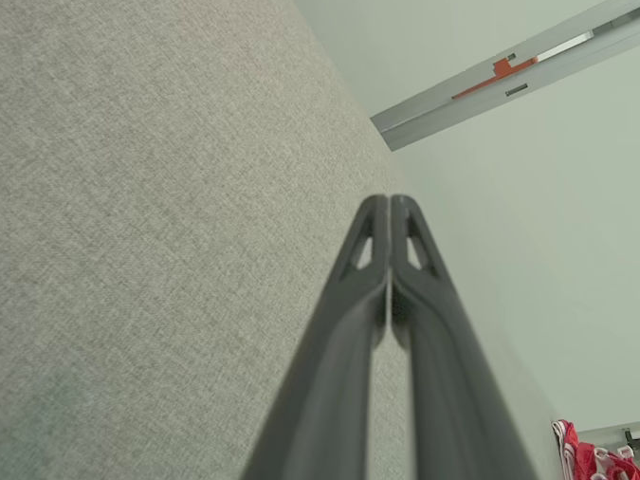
<question>What's the distance to the surface at (575, 478) from the camera position (mm)? Return JSON.</question>
<answer>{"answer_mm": 566}</answer>
<question>Which object has the greater depth, the surface at (385, 130) or the surface at (502, 39)? Return JSON.</question>
<answer>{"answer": "surface at (385, 130)"}</answer>
<question>is the surface at (454, 18) closer than 270 mm to the camera
Return JSON.</question>
<answer>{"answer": false}</answer>
<question>How far is the surface at (207, 16) from where the picture was taken (mm)? Return JSON.</question>
<answer>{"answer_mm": 267}</answer>
